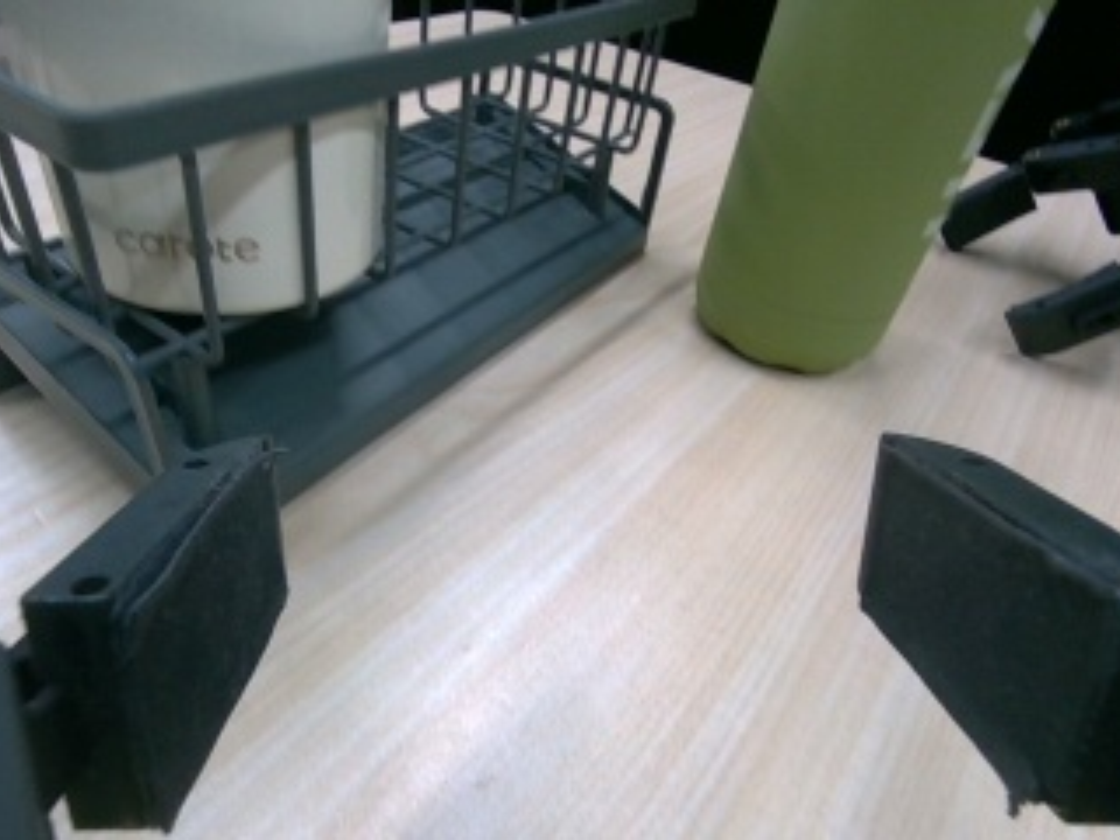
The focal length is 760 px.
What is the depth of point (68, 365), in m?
0.182
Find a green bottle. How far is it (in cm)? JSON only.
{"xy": [883, 82], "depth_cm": 20.2}
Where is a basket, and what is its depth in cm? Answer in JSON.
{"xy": [176, 390], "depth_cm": 17.2}
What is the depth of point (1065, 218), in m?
0.418
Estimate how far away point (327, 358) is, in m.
0.213
